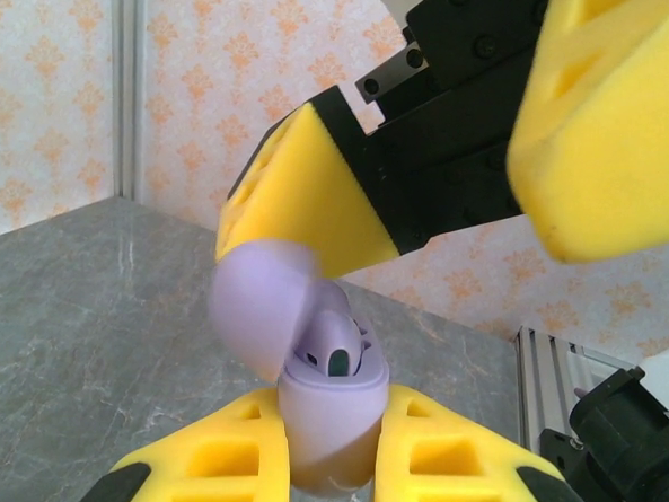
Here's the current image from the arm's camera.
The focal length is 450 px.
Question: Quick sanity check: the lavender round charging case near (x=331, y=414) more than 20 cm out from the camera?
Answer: nope

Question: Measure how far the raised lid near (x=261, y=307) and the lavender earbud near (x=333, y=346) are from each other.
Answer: About 1.4 cm, straight-line.

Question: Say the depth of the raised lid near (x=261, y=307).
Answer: I'd estimate 7.5 cm.

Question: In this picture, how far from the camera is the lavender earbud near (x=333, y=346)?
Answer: 7.4 cm.

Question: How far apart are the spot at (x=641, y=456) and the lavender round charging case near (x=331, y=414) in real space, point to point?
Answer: Roughly 34.2 cm in a straight line.

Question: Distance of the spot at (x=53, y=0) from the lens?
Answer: Estimated at 59.2 cm.

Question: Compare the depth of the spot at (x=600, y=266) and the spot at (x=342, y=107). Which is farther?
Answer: I think the spot at (x=600, y=266).

